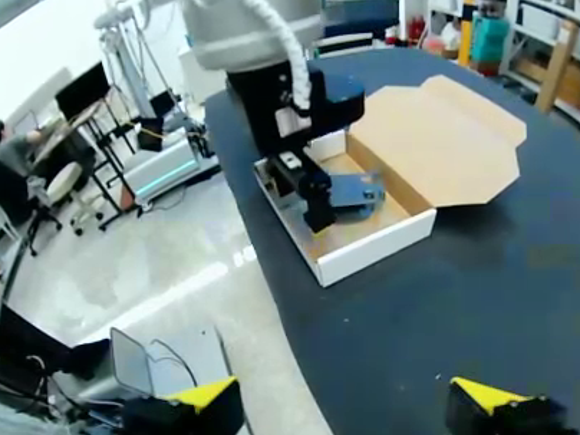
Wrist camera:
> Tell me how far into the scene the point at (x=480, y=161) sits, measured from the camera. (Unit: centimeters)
31.3 cm or so.
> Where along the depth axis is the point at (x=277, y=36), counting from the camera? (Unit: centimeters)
About 16.0 cm.
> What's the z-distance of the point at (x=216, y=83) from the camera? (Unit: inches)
Somewhere near 109.7 in.
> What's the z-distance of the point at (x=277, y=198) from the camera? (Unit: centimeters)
Maybe 40.8 cm.
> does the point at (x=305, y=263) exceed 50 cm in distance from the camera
No
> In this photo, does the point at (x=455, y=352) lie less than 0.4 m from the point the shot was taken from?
Yes
